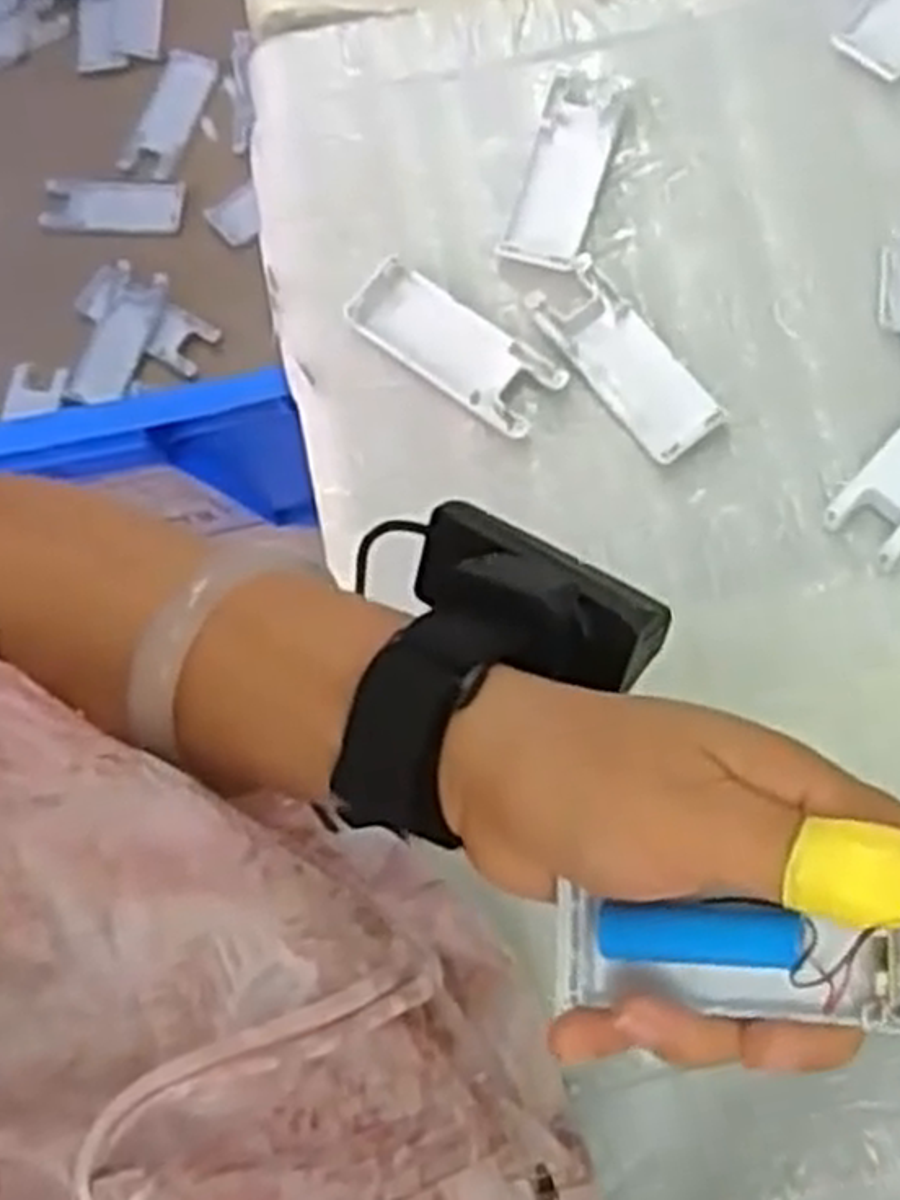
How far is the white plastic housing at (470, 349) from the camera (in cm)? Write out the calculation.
Opposite edges: (346, 304), (530, 428)
True size ≈ 10.4 cm
Size in pixels = √((530 − 346)² + (428 − 304)²) = 222 px
Focal length ≈ 1250 px
Depth = focal length × true size ÷ size in pixels = 1250 × 10.4 ÷ 222 = 58.6 cm
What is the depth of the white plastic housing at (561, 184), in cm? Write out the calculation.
Opposite edges: (592, 79), (533, 266)
True size ≈ 9.5 cm
Size in pixels = √((592 − 533)² + (266 − 79)²) = 196 px
Depth = focal length × true size ÷ size in pixels = 1250 × 9.5 ÷ 196 = 60.6 cm
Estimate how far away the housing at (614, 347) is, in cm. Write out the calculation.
Opposite edges: (533, 293), (678, 458)
True size ≈ 10.4 cm
Size in pixels = √((678 − 533)² + (458 − 293)²) = 220 px
Depth = focal length × true size ÷ size in pixels = 1250 × 10.4 ÷ 220 = 59.1 cm
